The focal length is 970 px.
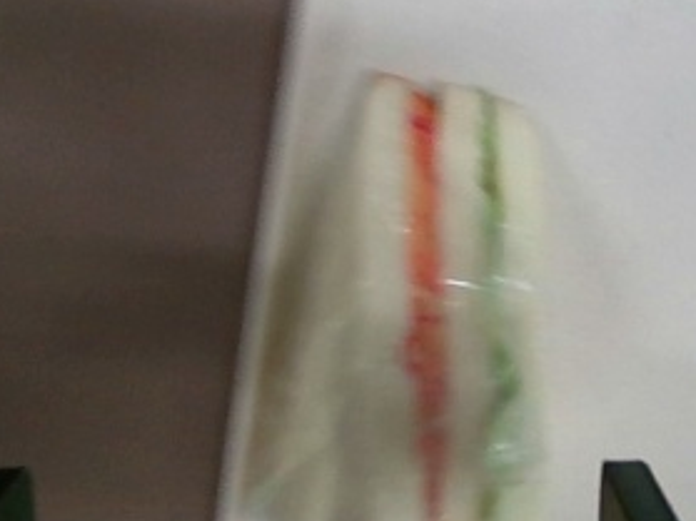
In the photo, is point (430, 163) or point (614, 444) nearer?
point (430, 163)

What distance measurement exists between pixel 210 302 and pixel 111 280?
3.0cm

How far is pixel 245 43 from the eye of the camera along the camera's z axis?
0.274 meters

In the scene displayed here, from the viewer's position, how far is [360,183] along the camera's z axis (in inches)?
10.88

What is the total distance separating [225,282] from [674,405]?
0.144m

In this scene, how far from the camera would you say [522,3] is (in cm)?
26.5

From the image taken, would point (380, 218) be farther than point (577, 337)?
No

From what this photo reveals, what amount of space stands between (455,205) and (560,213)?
34 mm

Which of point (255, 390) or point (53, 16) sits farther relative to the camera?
point (255, 390)

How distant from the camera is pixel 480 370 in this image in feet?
0.867

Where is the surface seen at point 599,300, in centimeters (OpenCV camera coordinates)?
(7.7, 1.2, 29.1)

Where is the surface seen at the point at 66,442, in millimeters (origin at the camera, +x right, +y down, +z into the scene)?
(-86, 55, 315)

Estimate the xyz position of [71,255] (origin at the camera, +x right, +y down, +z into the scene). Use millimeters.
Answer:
(-81, -2, 296)

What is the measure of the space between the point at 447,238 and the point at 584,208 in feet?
0.146

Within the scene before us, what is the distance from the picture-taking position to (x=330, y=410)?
281mm

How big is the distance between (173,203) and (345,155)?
53 mm

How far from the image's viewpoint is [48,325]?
0.994 ft

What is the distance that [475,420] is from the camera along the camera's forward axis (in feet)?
0.859

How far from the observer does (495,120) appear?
0.899 feet

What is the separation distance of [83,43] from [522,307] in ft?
0.476

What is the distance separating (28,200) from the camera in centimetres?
29.1
